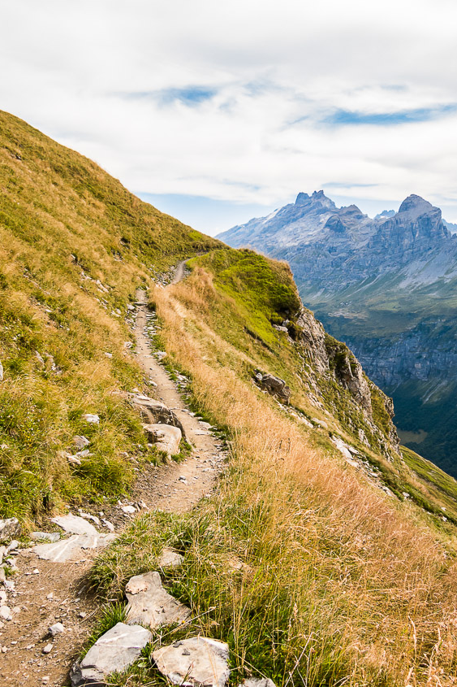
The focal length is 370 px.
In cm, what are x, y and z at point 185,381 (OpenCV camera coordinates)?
(-164, 149, 1414)

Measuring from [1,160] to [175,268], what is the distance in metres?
19.8

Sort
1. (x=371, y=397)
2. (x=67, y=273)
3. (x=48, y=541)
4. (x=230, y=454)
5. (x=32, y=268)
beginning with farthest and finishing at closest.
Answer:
(x=371, y=397), (x=67, y=273), (x=32, y=268), (x=230, y=454), (x=48, y=541)

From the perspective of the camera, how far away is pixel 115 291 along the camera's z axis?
70.4 ft

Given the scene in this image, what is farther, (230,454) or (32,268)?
(32,268)

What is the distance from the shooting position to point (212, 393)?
13348mm

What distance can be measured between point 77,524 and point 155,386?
24.5 feet

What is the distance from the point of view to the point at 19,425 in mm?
5819

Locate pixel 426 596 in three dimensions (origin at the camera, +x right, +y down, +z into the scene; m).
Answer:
(2.83, 3.60, 4.99)

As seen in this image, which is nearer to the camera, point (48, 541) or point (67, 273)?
point (48, 541)

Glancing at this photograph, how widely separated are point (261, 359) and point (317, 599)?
26.2 m

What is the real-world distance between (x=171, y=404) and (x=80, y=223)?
68.6 ft

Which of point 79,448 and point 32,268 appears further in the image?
point 32,268

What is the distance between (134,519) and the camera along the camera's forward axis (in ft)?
19.4

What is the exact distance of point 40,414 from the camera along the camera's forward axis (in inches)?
252

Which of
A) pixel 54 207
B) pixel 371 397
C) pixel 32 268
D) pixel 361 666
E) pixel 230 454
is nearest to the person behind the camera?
pixel 361 666

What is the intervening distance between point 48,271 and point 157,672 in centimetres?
1361

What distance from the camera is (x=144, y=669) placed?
3091mm

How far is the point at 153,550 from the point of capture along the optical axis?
4.49 m

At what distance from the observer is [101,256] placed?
2480cm

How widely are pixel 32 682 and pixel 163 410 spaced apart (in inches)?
275

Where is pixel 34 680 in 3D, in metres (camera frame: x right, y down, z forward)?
(-1.69, 2.93, 3.12)

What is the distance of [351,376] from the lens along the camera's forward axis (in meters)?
50.4
